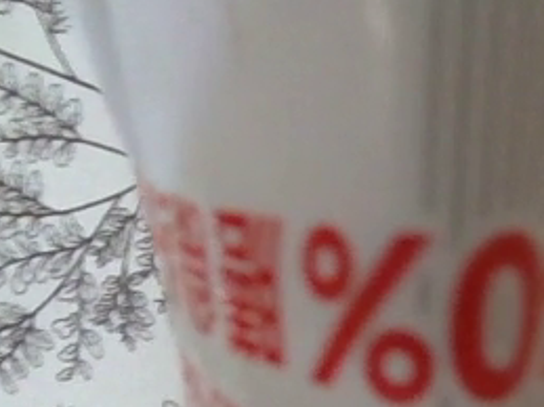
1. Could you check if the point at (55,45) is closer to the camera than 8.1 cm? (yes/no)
no
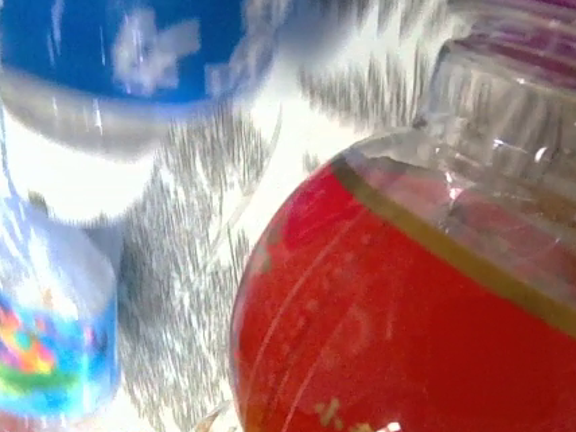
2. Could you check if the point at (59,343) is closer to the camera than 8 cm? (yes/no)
no
